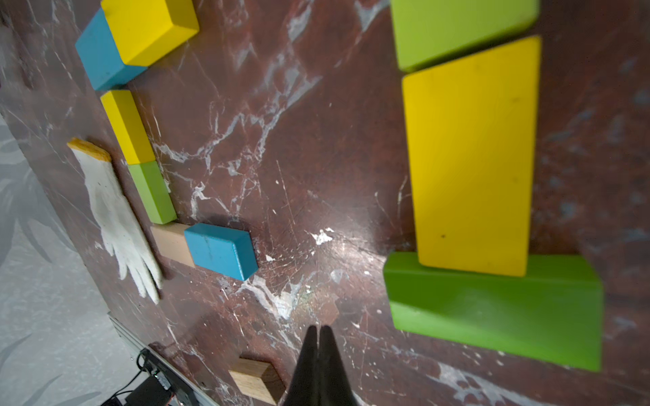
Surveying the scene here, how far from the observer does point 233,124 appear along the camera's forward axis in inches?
5.10

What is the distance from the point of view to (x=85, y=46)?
155 mm

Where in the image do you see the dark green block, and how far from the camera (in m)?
(491, 313), 0.078 m

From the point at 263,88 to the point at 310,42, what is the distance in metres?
0.031

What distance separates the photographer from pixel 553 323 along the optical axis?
0.227ft

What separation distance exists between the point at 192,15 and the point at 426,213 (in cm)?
13.9

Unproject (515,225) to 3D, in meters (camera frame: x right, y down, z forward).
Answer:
(0.057, 0.006, 0.065)

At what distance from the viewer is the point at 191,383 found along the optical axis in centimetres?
40.2

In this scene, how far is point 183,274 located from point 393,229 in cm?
23.7

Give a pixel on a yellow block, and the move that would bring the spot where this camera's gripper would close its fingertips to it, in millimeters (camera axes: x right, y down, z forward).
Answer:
(471, 157), offset (43, -63, -30)

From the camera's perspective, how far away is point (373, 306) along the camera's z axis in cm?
12.3

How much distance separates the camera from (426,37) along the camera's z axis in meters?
0.061

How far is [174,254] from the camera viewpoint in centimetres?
20.1

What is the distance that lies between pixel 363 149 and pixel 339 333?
110 mm

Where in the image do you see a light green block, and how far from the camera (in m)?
(456,28), 0.057 m

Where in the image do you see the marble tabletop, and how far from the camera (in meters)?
(282, 140), 0.116 meters

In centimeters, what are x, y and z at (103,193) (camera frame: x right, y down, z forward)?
(-24.9, -1.2, 26.5)

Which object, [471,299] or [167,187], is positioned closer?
[471,299]

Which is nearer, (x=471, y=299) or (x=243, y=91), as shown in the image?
(x=471, y=299)

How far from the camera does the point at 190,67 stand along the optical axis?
13.1 cm

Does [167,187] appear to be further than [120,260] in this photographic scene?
No
